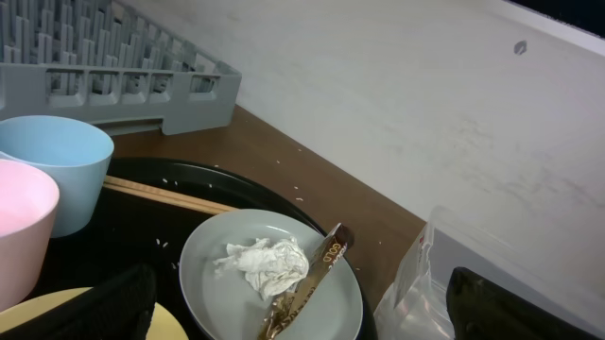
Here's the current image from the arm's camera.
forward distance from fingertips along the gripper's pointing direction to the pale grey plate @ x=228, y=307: 126 millimeters
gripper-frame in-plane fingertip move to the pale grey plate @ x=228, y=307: left: 65 millimeters, down: 156 millimeters
